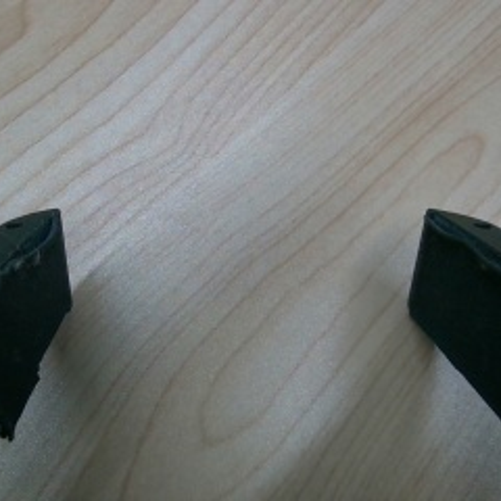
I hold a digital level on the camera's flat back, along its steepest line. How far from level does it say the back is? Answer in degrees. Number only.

25

